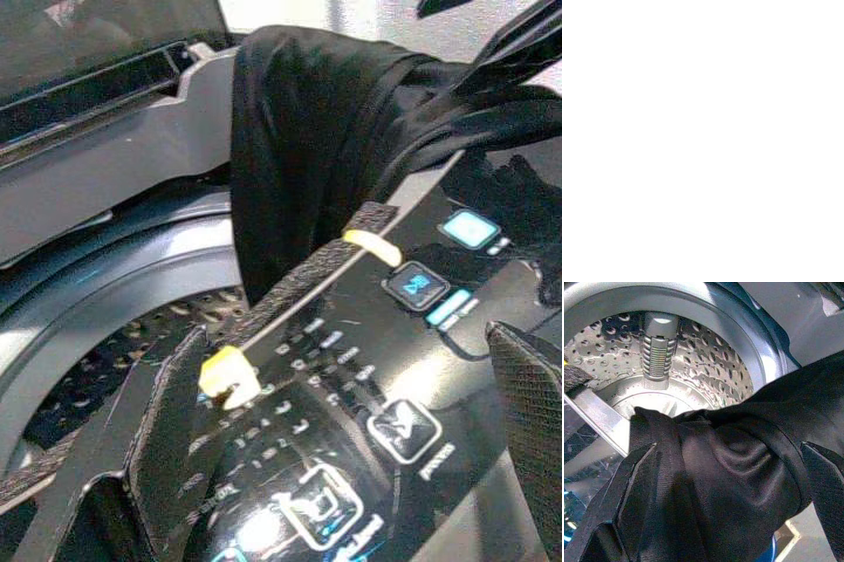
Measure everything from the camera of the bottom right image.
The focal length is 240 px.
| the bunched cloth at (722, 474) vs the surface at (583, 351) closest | the bunched cloth at (722, 474) |
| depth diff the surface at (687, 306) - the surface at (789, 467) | 12.0 in |
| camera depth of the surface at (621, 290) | 15.0 in |
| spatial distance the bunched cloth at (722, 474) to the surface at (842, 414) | 3.5 in |
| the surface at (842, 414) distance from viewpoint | 6.0 in |
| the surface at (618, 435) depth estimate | 5.2 in |
